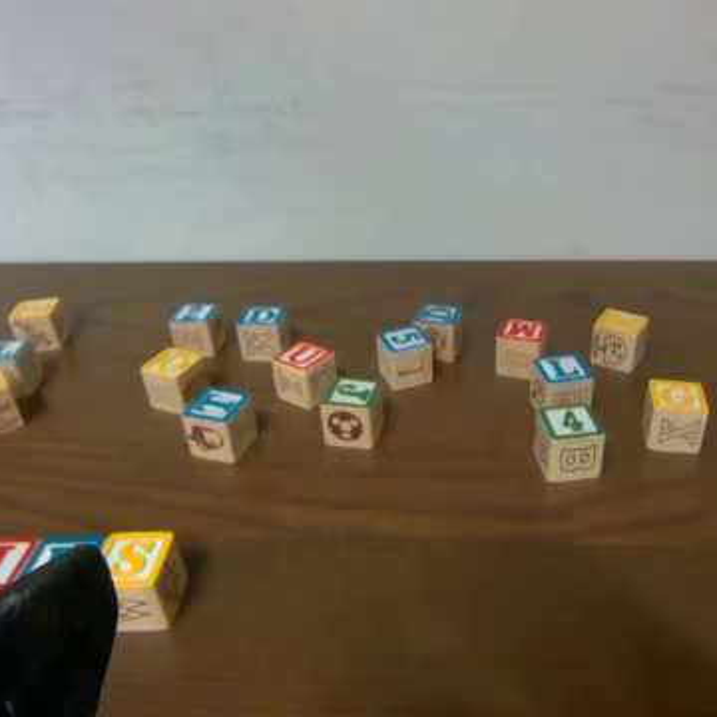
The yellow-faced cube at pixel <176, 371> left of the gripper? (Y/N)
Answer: Y
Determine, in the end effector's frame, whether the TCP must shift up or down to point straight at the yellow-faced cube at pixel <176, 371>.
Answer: down
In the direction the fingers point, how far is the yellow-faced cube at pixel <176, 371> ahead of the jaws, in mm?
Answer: 294
